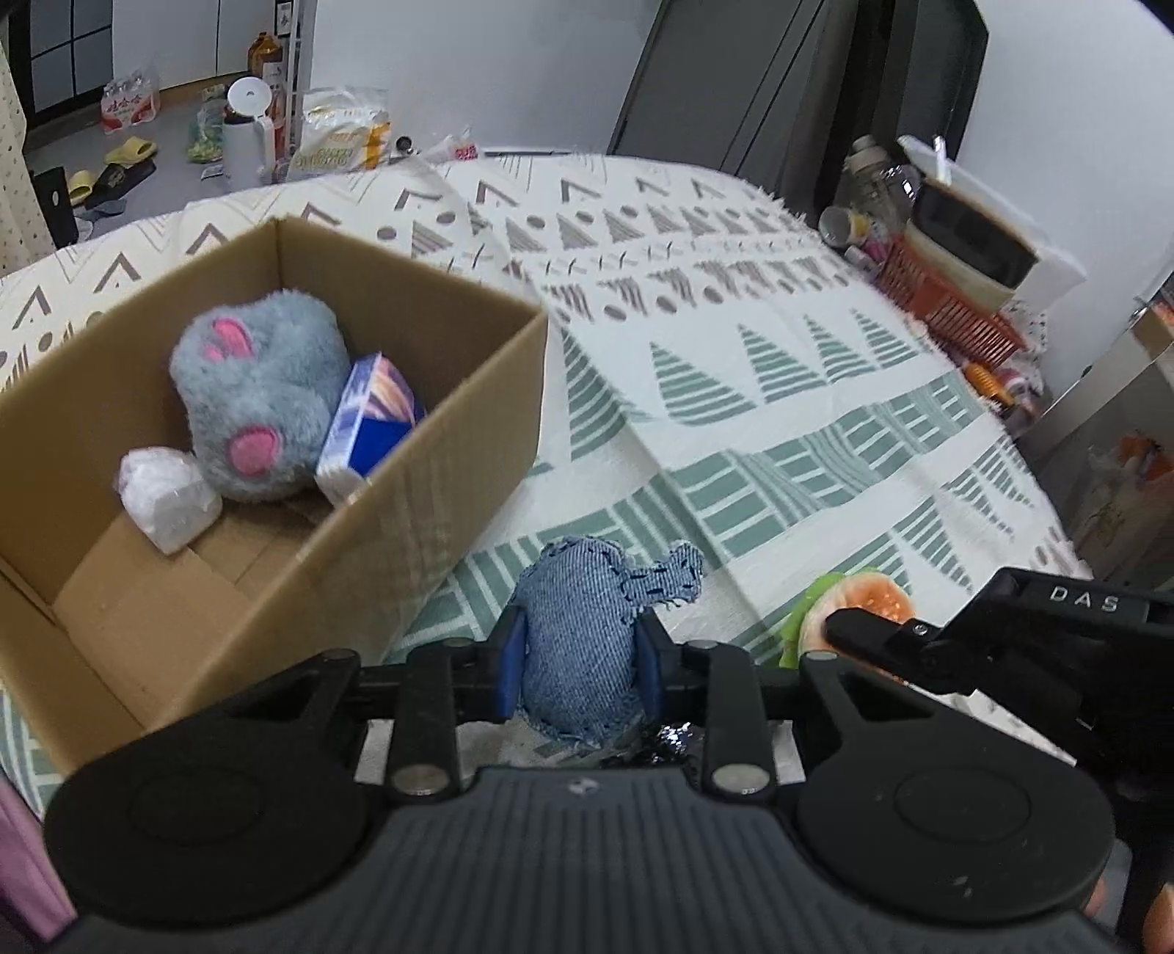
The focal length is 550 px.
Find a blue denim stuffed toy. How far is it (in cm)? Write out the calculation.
Pixel: (585, 594)
Opposite edges: (537, 727), (625, 554)
Span in the image = √((625 - 537)² + (727 - 554)²) = 194 px
True span ≈ 5.0 cm
Depth = focal length · true span / span in the image = 550 · 5.0 / 194 = 14.2 cm
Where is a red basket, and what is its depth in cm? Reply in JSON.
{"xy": [915, 286], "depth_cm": 47.6}
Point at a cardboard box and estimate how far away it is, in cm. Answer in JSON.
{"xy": [169, 641], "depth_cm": 16.1}
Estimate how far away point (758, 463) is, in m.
0.291
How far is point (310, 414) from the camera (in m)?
0.179
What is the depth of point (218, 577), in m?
0.183
